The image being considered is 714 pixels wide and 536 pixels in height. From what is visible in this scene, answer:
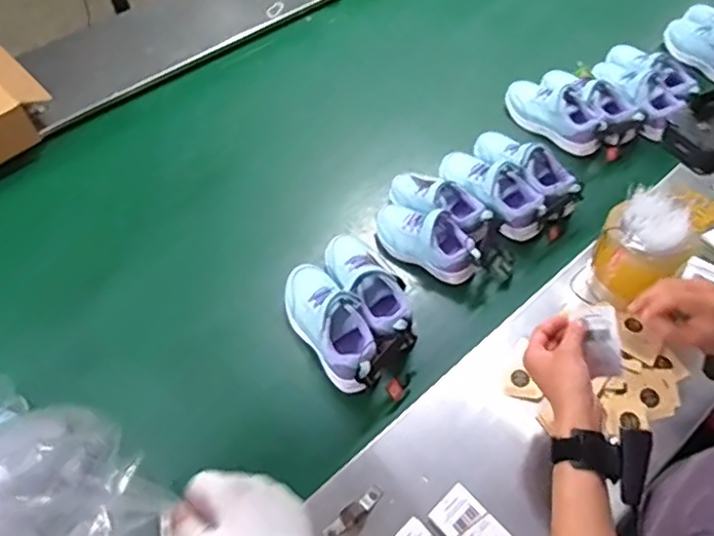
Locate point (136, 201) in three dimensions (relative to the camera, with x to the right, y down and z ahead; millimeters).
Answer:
(-362, -111, 997)

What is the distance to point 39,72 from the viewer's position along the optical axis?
3.732ft

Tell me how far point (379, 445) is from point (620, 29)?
1006 millimetres

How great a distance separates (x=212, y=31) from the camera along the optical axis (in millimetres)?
1173

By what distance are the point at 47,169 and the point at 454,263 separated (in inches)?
27.53

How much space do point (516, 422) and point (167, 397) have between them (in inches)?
18.04

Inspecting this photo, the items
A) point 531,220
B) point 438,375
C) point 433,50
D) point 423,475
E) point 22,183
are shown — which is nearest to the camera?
point 423,475

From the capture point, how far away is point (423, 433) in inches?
29.52

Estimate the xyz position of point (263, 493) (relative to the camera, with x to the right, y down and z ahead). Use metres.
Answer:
(-0.071, 0.168, 0.484)

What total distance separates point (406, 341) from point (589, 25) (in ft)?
2.838

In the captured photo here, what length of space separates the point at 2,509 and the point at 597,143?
0.938 m

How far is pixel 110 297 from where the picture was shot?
35.98 inches

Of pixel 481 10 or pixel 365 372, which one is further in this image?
pixel 481 10

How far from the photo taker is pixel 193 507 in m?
0.500

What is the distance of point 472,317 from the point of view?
33.82 inches

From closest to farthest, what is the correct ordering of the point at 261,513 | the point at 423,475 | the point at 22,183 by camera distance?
the point at 261,513 → the point at 423,475 → the point at 22,183

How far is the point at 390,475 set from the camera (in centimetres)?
72.6

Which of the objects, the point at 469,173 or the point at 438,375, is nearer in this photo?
the point at 438,375

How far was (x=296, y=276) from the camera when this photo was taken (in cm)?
86.3

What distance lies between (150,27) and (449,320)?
848 mm

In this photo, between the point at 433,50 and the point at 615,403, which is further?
the point at 433,50

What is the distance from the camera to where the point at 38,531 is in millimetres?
446

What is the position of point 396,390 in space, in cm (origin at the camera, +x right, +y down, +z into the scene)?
(5.1, 15.2, 79.2)
